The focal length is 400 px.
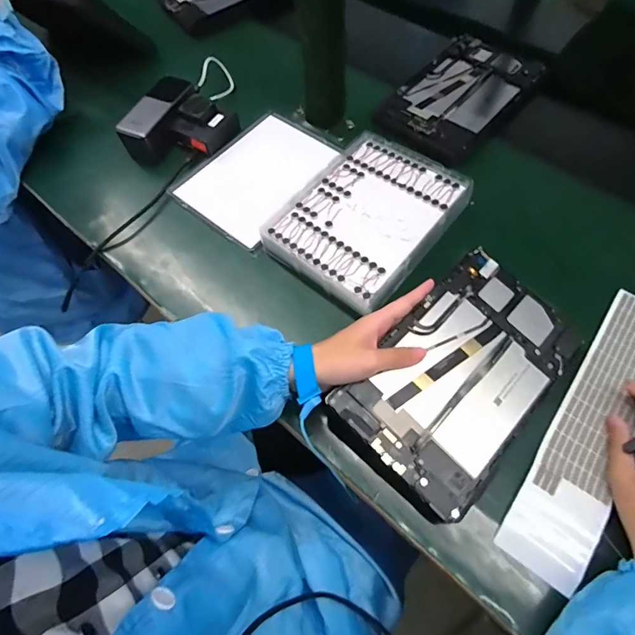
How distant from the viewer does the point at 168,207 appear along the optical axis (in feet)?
1.824

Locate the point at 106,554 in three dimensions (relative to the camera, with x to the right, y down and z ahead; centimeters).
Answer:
(-15.6, 17.6, 30.0)

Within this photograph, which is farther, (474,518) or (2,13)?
(2,13)

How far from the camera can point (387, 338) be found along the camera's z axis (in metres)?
0.396

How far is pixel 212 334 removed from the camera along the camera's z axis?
390mm

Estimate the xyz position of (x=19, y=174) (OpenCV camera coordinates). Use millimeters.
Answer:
(-437, -211, 597)

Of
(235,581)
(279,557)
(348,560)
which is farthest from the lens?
(348,560)

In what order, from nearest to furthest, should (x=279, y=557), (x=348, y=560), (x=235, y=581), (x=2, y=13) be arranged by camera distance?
(x=235, y=581)
(x=279, y=557)
(x=348, y=560)
(x=2, y=13)

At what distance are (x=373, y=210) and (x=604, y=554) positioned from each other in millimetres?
404

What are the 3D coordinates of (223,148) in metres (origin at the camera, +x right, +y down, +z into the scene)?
(-0.139, -0.250, 0.599)

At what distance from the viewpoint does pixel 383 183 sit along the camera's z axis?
50.9 centimetres

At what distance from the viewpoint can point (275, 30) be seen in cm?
78.4

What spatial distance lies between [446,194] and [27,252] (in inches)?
31.29

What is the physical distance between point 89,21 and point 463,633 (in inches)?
55.91

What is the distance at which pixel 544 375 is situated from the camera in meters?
0.397

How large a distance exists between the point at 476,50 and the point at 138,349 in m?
0.692

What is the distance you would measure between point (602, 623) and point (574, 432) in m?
0.158

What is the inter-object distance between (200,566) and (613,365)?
46.1 cm

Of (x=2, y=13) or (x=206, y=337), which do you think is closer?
(x=206, y=337)

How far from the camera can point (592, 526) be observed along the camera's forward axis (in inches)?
13.87

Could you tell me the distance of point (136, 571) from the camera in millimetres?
322

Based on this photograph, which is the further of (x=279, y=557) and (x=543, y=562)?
(x=279, y=557)

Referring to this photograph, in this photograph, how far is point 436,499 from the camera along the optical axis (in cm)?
34.5
